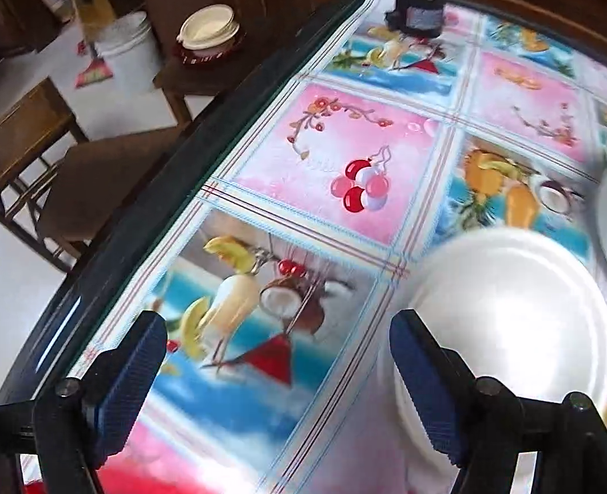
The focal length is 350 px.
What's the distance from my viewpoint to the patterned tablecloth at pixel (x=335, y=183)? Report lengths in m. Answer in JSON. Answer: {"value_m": 0.245}
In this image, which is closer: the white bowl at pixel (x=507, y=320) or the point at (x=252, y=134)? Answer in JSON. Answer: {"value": "white bowl at pixel (x=507, y=320)"}
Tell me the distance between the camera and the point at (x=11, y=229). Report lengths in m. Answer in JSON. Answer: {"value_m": 0.823}
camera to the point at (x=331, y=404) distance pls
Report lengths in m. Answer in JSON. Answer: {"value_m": 0.178}
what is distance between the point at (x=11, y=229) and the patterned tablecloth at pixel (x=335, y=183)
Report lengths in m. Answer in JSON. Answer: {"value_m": 1.094}
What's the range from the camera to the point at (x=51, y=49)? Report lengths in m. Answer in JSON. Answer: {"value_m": 2.214}
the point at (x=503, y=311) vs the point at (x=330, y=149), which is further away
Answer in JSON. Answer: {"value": "point at (x=330, y=149)"}
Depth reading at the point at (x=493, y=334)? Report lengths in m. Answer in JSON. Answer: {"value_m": 0.166}
